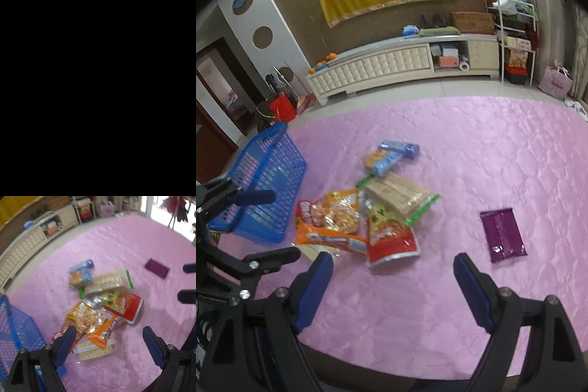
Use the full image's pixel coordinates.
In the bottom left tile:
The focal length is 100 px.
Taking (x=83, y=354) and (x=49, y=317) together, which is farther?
(x=49, y=317)

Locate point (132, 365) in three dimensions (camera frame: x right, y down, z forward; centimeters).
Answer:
(7.6, 16.6, 17.3)

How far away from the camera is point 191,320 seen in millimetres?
172

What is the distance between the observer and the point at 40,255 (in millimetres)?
1138

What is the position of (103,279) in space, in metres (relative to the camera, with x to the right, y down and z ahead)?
(0.013, -0.036, 0.238)

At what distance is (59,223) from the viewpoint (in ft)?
3.69

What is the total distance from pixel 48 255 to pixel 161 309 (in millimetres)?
1317

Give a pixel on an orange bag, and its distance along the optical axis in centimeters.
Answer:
(107, 333), 17.6 centimeters

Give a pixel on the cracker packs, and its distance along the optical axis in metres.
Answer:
[95, 350], 0.188 metres

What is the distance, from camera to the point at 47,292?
304 mm

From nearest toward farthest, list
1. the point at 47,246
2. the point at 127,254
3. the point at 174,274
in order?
1. the point at 174,274
2. the point at 127,254
3. the point at 47,246

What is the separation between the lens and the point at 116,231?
371mm

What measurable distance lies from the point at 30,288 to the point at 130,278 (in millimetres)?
376

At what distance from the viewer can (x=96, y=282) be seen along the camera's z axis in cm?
23.8

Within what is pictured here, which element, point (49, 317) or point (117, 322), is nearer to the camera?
point (117, 322)

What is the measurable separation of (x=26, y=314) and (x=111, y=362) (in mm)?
316

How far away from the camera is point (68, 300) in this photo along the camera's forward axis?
0.28 m

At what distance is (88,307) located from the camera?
0.772 feet

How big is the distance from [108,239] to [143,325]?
1.120 feet
